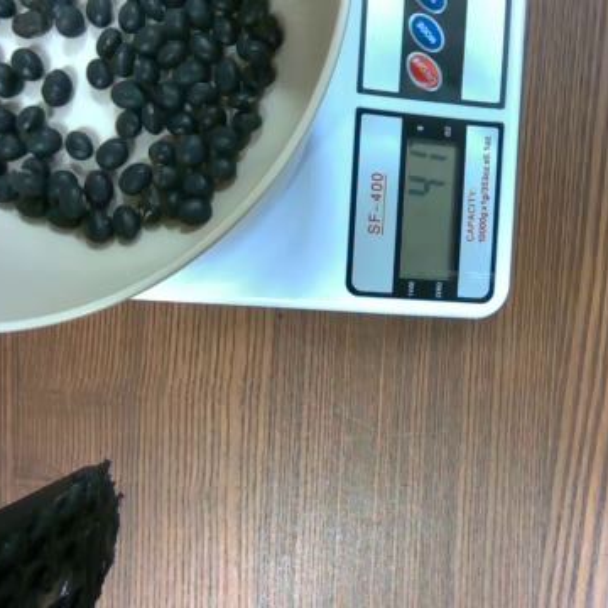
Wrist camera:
Would the gripper still be short of the display at (426, 264) after advancing 20 cm in the direction it points? Answer yes or no.
No.
Looking at the gripper, is the display at (426, 264) off to its left or its right?
right
How far must I push the gripper forward so the fingertips line up with the scale at (380, 237)? Answer in cm. Digits only.
12.0
